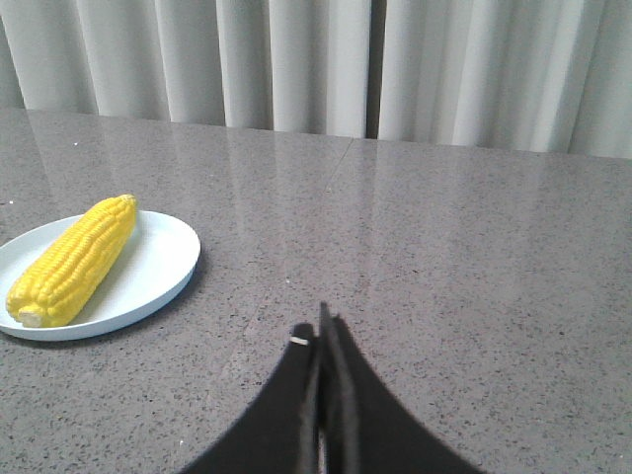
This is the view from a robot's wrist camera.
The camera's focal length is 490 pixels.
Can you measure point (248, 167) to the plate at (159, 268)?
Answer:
about 10.3 in
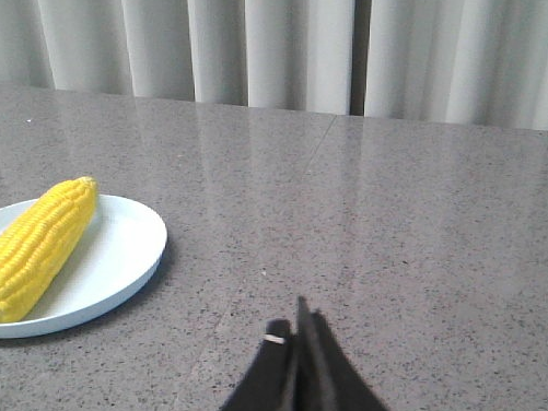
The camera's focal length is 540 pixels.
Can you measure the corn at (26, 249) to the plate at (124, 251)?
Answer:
about 3.3 in
